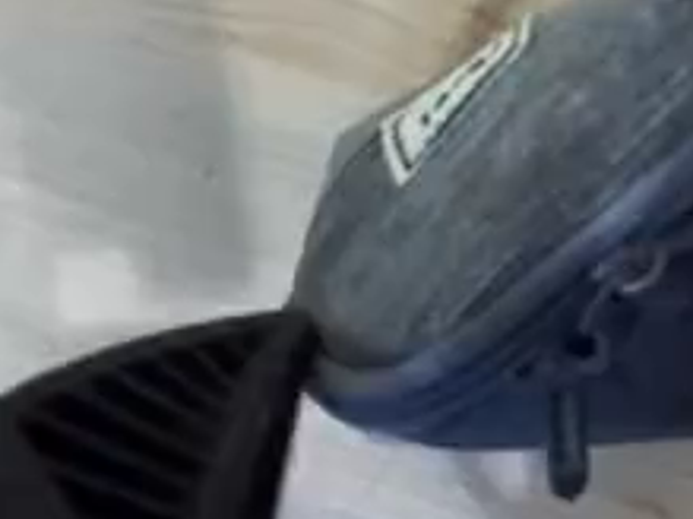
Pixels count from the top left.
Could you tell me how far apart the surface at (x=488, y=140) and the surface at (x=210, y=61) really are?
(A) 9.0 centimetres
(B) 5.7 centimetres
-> A
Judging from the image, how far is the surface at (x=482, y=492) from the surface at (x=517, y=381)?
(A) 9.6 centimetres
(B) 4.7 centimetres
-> A
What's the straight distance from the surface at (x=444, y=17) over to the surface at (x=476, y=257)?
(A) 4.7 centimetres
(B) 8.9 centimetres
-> B
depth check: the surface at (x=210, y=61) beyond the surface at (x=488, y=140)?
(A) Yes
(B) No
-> A
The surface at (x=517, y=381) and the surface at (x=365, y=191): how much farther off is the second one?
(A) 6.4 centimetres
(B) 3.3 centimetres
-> B
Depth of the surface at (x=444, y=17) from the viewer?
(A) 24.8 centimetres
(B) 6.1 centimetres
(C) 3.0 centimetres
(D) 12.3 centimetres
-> A
